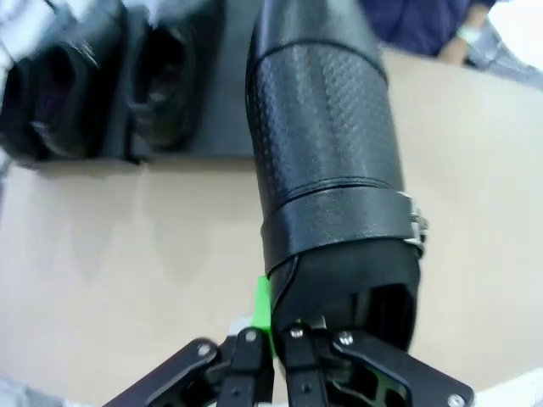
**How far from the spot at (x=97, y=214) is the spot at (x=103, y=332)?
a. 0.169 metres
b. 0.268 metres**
a

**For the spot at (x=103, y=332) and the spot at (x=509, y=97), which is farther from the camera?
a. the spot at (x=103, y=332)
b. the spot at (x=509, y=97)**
b

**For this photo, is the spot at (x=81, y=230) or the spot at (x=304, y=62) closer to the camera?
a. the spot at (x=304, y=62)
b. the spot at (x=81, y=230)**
a

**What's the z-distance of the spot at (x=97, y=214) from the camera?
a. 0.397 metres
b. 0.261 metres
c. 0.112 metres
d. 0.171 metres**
a

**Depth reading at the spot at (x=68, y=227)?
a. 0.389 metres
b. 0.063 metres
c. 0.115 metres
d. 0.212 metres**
a

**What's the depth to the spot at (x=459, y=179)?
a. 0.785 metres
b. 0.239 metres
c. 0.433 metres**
c

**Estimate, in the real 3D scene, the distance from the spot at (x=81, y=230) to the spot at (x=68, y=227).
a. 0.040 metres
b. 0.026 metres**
b

